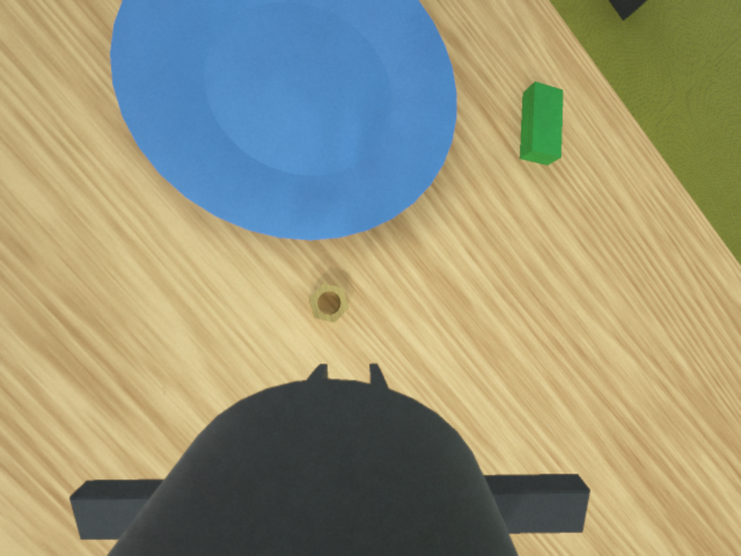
sideways move to the point at column 522, row 342 - 14.5 cm right
axial distance tip to the plate at pixel column 287, row 107 - 12.3 cm
left/right shift for the nut at pixel column 342, row 302 - 0.9 cm left
fingertips to the nut at pixel column 342, row 302 along approach axis - 7.6 cm
forward distance from the fingertips along the tool axis to the block at pixel column 541, row 124 - 15.9 cm
